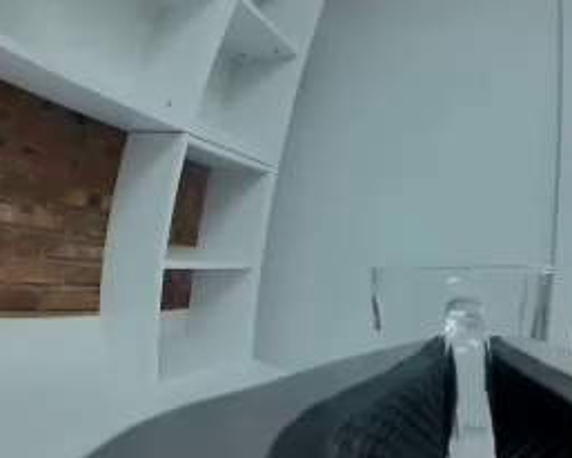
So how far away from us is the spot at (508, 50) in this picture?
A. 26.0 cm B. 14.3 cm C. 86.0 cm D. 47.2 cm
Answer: C
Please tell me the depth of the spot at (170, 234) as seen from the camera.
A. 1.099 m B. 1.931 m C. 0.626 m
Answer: A
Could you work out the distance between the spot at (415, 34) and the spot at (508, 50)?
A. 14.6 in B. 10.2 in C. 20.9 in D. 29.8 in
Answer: A
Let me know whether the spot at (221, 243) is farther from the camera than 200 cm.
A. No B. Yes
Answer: A
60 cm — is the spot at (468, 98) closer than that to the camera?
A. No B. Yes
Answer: A
